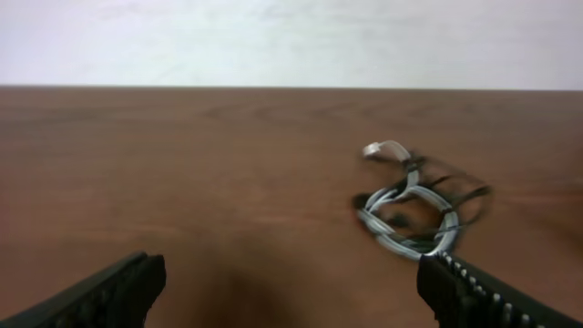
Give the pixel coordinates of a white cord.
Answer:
[375, 223]

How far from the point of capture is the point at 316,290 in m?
0.30

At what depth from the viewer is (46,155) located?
0.41m

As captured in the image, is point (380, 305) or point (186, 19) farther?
point (186, 19)

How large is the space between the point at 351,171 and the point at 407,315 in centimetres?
20.9

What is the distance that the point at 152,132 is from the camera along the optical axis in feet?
1.54

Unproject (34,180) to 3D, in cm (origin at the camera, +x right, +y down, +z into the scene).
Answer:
(-33.2, 2.1, 37.4)

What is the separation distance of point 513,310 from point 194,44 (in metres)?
0.58

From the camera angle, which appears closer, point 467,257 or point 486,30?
point 467,257

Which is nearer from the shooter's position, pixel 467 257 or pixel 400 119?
pixel 467 257

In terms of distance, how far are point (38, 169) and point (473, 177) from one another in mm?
626

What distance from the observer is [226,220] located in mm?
358

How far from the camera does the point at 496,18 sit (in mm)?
603

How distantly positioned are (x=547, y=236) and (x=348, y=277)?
0.29 metres

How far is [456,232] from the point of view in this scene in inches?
14.57

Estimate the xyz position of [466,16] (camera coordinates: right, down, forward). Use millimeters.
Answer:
(348, -296, 588)

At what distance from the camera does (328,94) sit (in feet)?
2.03

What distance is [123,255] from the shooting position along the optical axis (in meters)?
0.31
